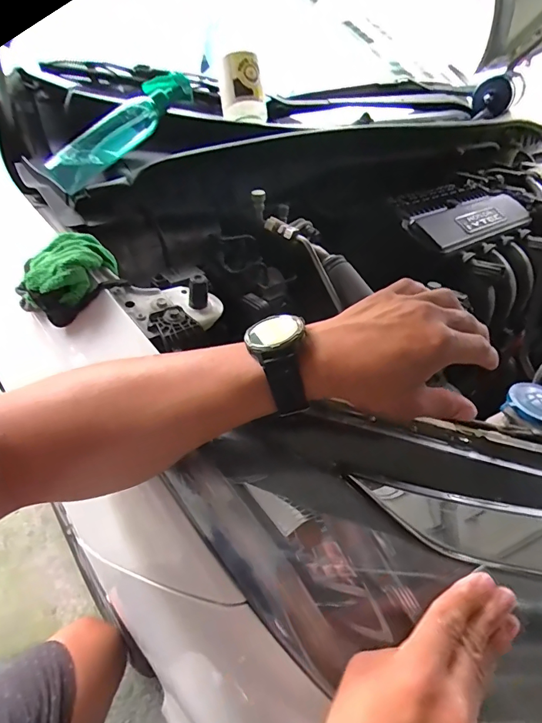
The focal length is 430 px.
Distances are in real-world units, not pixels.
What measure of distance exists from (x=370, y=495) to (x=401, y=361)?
0.384 ft

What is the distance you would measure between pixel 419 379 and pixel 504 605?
0.172m

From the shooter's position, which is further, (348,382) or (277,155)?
(277,155)

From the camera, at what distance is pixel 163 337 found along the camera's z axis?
1.348ft

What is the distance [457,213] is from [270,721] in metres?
0.792

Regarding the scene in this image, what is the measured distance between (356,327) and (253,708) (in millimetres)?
529

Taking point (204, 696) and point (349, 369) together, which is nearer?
point (349, 369)

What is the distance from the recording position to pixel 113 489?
0.329 meters

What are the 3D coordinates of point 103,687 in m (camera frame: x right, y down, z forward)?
(-0.243, 0.474, 0.625)

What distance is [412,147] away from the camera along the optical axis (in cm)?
81.4

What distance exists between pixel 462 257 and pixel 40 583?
112.8 centimetres

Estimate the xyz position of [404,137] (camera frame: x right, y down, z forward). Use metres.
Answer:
(0.241, -0.405, 0.777)

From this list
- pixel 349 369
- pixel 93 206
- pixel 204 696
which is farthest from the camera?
pixel 204 696

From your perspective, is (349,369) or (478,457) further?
(478,457)

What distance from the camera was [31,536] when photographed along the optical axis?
110.6cm

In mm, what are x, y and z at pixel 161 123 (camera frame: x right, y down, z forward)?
(-144, -313, 566)

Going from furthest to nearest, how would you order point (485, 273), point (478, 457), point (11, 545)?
point (11, 545) → point (485, 273) → point (478, 457)

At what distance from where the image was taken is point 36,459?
0.959ft

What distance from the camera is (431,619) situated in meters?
0.294

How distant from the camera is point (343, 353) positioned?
306 millimetres

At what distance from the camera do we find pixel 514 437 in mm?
400

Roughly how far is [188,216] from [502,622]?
55.1cm

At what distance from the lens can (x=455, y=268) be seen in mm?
647
